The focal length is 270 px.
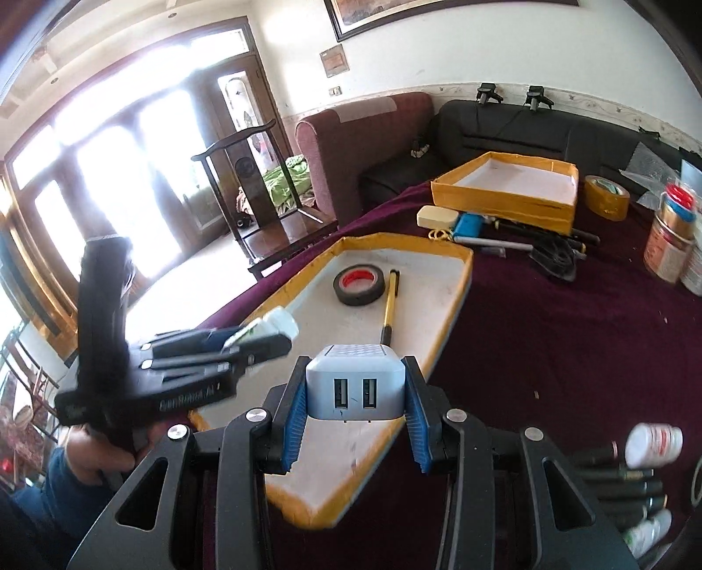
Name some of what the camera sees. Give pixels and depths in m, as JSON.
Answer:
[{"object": "charger", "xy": [354, 386], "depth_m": 0.099}]

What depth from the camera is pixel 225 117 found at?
2.18 metres

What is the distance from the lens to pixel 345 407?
0.10m

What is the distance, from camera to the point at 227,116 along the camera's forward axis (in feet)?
7.20

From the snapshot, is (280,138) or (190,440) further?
(280,138)

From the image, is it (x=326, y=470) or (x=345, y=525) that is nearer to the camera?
(x=345, y=525)

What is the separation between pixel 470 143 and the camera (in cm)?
122.7

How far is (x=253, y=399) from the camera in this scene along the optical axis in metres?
0.24

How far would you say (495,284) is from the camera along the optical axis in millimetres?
278

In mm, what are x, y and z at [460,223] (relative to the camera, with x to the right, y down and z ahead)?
(157, -106, 360)

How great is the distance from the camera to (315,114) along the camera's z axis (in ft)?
3.55

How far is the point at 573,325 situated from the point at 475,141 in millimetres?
1407

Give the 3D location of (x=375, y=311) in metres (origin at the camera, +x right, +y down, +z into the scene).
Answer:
(0.025, 0.016, 0.292)

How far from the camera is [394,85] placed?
5.055 ft

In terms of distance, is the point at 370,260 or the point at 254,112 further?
the point at 254,112

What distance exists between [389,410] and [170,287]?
2750 mm

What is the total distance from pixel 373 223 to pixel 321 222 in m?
0.76

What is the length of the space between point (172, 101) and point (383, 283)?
10.242ft
